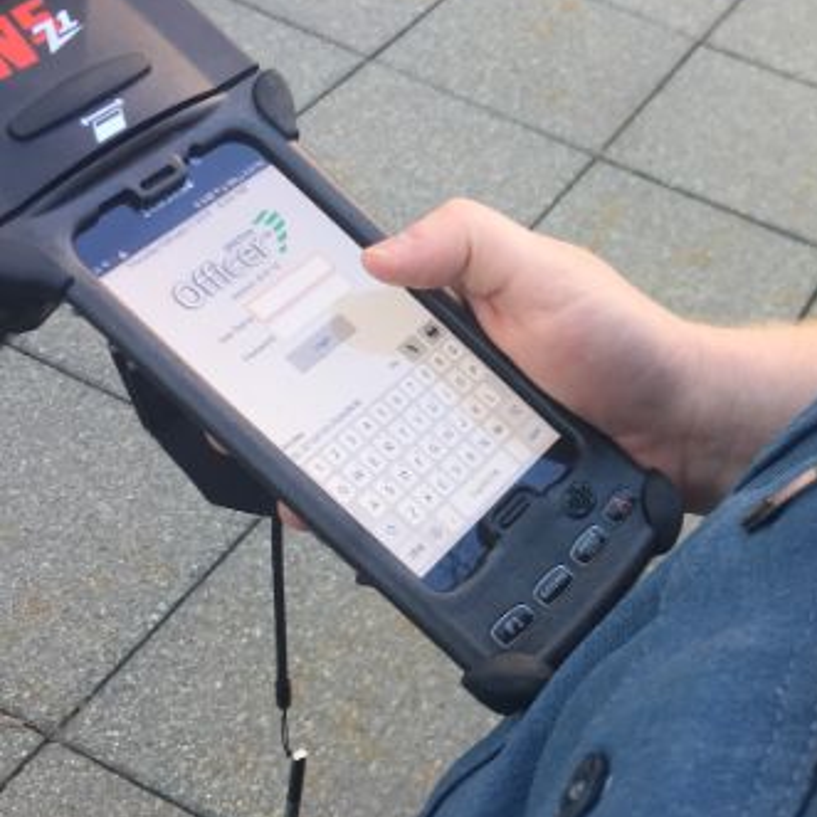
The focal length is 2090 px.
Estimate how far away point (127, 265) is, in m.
0.477
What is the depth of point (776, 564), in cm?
38.7
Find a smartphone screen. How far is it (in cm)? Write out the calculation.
Position in the image: (324, 359)
Edge pixels: (117, 206), (492, 507)
Apparent size = √((492 - 117)² + (507 - 206)²) = 481 px
True size ≈ 11.5 cm
Depth = focal length × true size / apparent size = 2090 × 11.5 / 481 = 50.0 cm
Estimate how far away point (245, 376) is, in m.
0.487
